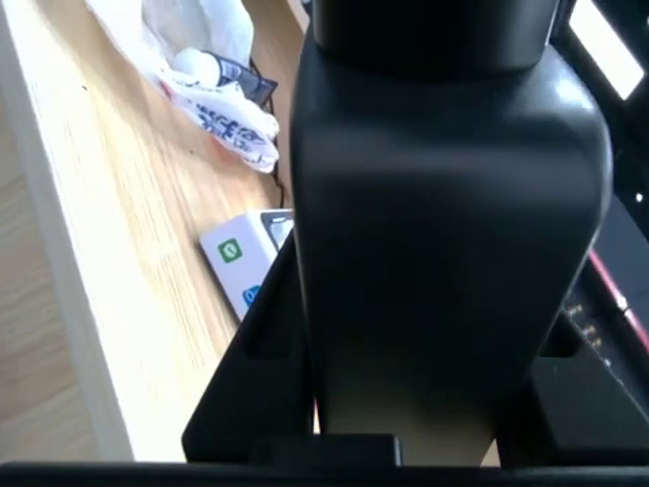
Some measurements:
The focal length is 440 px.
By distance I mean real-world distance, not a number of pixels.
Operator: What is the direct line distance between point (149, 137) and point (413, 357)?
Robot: 42.8cm
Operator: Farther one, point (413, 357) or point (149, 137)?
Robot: point (149, 137)
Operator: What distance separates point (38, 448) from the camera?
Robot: 25.2cm
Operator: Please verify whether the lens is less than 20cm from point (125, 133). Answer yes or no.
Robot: no
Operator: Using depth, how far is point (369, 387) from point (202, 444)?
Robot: 2.7cm
